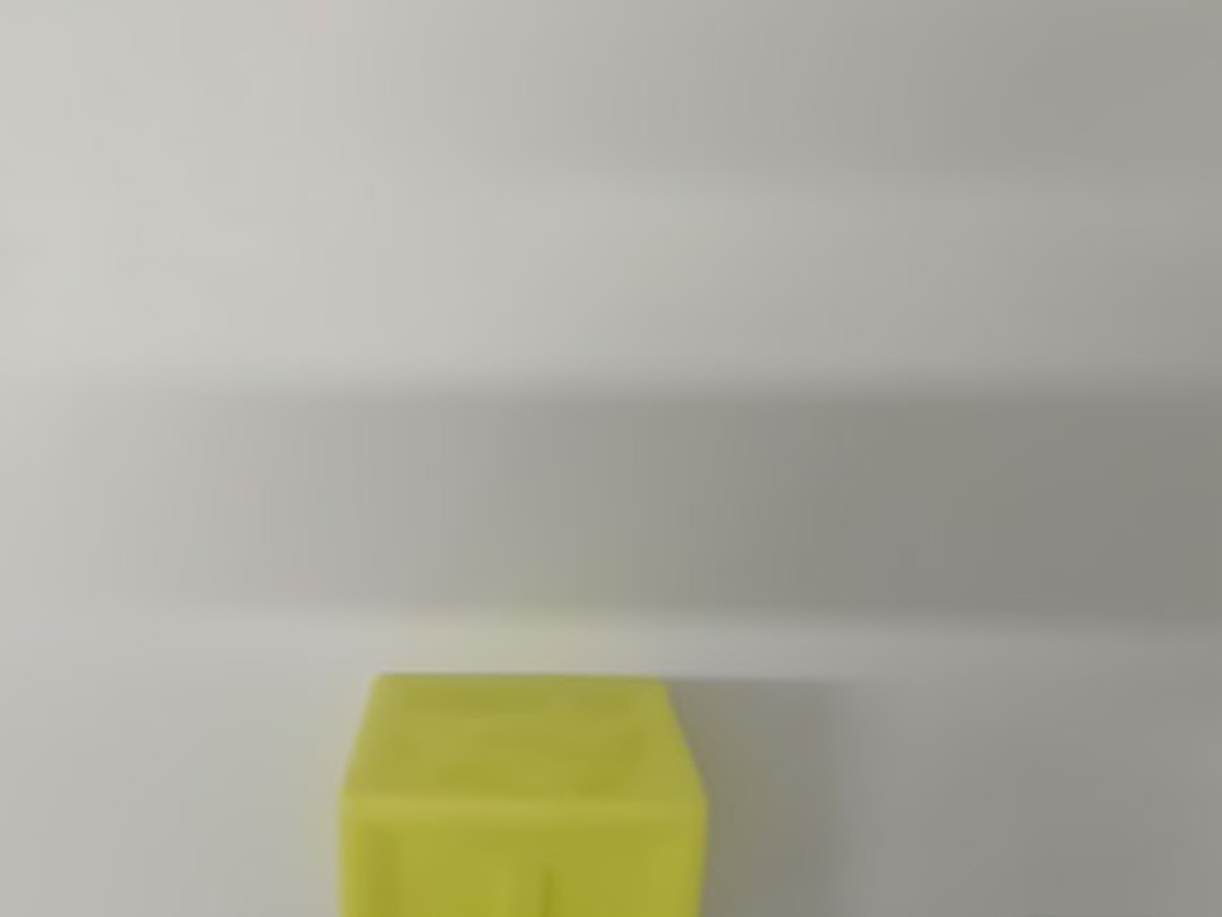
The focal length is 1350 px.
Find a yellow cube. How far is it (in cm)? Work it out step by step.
Position in the image: (526, 811)
Edge pixels: (344, 893), (698, 903)
Span in the image = sqrt((698 - 344)^2 + (903 - 893)^2) = 354 px
Actual span: about 5.2 cm
Depth = focal length * actual span / span in the image = 1350 * 5.2 / 354 = 19.8 cm
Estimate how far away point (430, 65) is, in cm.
21.6
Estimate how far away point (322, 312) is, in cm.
22.7
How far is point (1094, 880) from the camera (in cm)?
25.1
